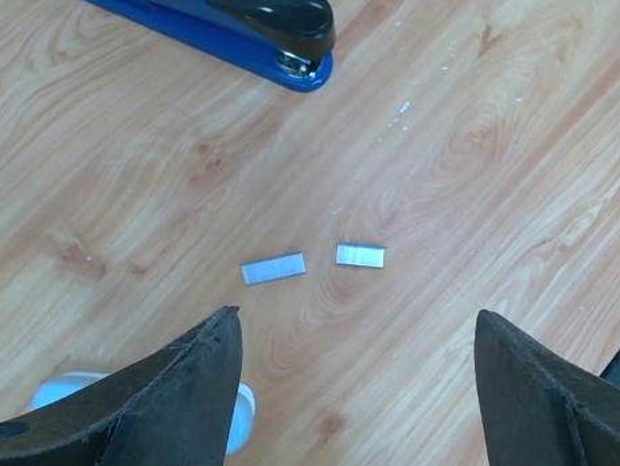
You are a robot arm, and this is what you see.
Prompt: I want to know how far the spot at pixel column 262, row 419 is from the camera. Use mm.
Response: approximately 333 mm

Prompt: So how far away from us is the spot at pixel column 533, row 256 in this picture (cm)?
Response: approximately 36.3 cm

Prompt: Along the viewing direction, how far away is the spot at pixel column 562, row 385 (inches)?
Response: approximately 3.5 in

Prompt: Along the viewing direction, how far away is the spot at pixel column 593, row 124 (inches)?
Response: approximately 14.9 in

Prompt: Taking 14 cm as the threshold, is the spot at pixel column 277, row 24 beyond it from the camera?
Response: yes

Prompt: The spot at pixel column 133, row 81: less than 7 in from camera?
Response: no

